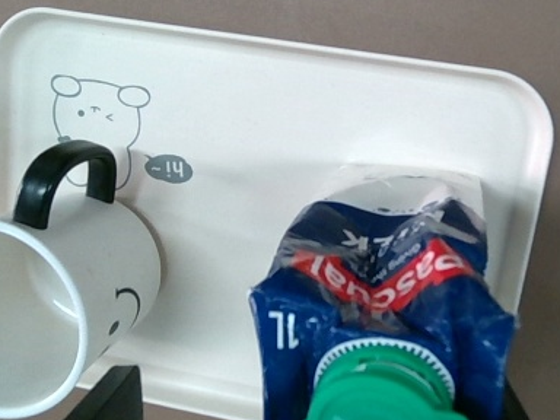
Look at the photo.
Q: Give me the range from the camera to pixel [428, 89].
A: ~285 mm.
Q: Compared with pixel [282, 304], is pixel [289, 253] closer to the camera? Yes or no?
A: No.
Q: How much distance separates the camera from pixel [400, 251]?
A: ~171 mm.
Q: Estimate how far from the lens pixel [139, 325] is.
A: ~362 mm.
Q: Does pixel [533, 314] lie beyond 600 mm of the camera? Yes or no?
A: No.
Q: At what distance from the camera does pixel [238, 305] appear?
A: ~342 mm.
